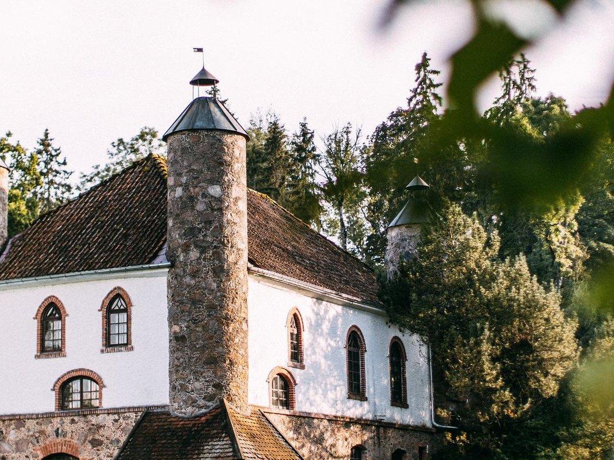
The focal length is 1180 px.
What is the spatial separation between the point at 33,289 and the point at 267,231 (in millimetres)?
5948

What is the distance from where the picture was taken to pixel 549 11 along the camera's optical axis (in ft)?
6.03

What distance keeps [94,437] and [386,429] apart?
8.72m

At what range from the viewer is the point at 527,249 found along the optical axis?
37.1 m

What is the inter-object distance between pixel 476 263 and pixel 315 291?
5227 mm

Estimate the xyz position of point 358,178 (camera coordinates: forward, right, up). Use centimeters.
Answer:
(228, 10, 10)

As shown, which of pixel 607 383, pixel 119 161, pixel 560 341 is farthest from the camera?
pixel 119 161

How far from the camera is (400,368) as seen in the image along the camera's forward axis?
31861 mm

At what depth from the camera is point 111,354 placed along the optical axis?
2500 centimetres

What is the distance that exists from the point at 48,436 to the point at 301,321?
628 cm

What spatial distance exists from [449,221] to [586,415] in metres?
0.64

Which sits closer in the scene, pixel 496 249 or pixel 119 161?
pixel 496 249

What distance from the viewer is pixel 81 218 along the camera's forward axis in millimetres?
27976

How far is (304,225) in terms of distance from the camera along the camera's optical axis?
2.44 m

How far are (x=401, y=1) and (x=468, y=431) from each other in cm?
3001

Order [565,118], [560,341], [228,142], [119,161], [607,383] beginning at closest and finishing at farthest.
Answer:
[565,118], [607,383], [228,142], [560,341], [119,161]

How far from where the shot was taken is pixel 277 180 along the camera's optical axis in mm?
3772

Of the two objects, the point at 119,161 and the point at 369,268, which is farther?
the point at 119,161

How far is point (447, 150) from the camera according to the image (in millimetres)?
2023

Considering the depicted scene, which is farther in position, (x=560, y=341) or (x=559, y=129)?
(x=560, y=341)

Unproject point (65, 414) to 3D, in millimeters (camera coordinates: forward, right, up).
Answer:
(24970, -5088, -3884)

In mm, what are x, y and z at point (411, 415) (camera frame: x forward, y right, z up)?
(31543, 2789, -4967)

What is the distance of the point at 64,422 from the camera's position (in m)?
24.9
